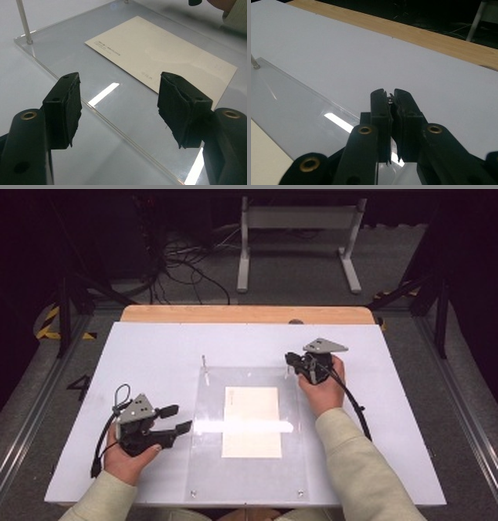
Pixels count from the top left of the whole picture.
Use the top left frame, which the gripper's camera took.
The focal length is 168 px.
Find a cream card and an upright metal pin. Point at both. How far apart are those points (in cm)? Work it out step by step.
Cream card: at (161, 54), depth ≈ 24.8 cm
Upright metal pin: at (23, 21), depth ≈ 19.8 cm
Offset across the image ≈ 18.2 cm
Depth offset = 24.8 − 19.8 = 5.0 cm
Total distance = √(offset across the image² + depth offset²) = √(18.2² + 5.0²) = 18.9 cm
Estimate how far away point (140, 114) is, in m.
0.175
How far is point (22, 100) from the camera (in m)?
0.169
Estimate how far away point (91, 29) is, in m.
0.268
